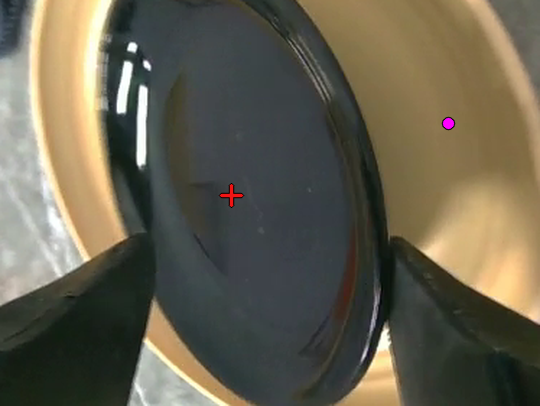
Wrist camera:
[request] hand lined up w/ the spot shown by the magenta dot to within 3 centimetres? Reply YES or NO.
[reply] NO
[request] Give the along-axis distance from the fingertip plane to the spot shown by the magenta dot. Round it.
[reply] 3 centimetres
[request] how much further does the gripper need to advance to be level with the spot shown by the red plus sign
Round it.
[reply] 2 centimetres
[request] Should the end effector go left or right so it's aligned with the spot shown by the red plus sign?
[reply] left
